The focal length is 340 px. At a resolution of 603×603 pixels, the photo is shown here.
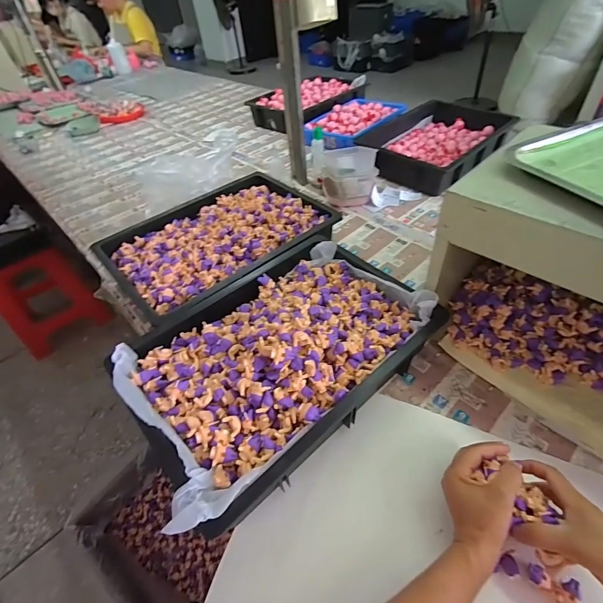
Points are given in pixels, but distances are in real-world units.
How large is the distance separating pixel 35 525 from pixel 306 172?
1406mm

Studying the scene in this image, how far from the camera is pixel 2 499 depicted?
1.201m

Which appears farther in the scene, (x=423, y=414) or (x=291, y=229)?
(x=291, y=229)

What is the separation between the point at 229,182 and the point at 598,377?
854mm

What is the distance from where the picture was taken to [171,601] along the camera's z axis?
2.937 feet

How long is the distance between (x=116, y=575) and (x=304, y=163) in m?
1.173

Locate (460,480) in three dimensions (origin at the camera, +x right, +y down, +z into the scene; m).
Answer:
(0.185, 0.209, 0.396)

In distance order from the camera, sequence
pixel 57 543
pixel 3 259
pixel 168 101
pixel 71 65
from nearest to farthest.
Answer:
pixel 57 543 < pixel 3 259 < pixel 168 101 < pixel 71 65

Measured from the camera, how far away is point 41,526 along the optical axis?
1128 mm

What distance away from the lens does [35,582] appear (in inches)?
40.02

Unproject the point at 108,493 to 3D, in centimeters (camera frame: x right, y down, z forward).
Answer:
(-58.5, 58.5, 105.6)

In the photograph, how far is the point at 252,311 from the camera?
1.969 feet

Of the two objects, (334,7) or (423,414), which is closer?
(423,414)

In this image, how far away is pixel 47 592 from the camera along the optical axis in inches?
39.12

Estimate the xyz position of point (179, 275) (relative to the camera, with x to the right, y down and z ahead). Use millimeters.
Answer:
(-233, -50, 668)

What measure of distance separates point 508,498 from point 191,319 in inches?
19.59

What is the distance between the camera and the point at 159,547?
1.021 metres

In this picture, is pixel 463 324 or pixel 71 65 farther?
pixel 71 65

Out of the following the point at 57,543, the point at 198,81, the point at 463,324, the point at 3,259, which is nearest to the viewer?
the point at 463,324

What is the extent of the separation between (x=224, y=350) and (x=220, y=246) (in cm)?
24.3

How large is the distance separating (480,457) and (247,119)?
1.557 meters

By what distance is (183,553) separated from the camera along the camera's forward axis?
3.243 ft

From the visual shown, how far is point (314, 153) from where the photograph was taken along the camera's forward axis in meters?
1.005
